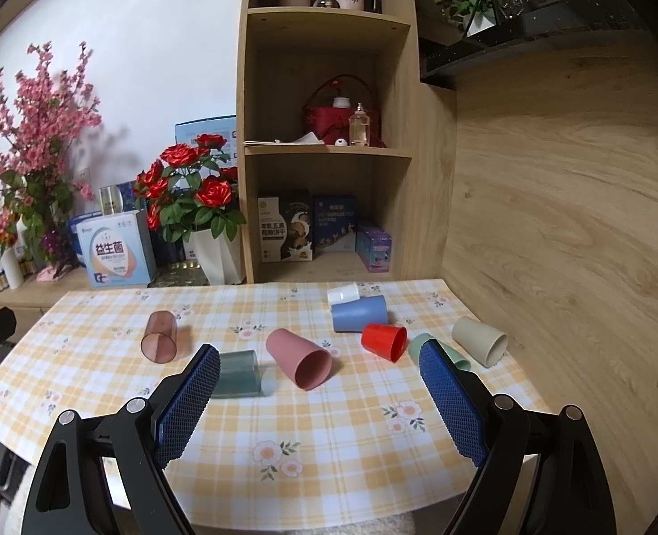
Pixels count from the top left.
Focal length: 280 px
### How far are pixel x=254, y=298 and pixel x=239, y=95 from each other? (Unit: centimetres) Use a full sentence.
The real-world distance between pixel x=254, y=298 and pixel x=239, y=95 is approximately 48.7 centimetres.

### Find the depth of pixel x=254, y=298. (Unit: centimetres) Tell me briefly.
The distance between the lens and pixel x=254, y=298 is 65.4 centimetres.

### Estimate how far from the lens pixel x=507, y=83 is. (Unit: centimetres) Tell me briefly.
The photo places pixel x=507, y=83 at a depth of 38.7 centimetres.

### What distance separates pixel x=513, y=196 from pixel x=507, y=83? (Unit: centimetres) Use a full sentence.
A straight line from pixel x=513, y=196 to pixel x=507, y=83 would be 24.5 centimetres long.

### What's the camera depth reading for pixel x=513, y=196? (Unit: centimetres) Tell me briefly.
From the lens, pixel x=513, y=196 is about 45.2 centimetres away.

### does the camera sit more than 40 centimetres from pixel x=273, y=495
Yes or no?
No.

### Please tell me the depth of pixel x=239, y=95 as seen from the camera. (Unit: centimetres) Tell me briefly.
Measured from the camera, pixel x=239, y=95 is 52.0 centimetres away.

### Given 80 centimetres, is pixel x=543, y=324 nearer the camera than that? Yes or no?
Yes.

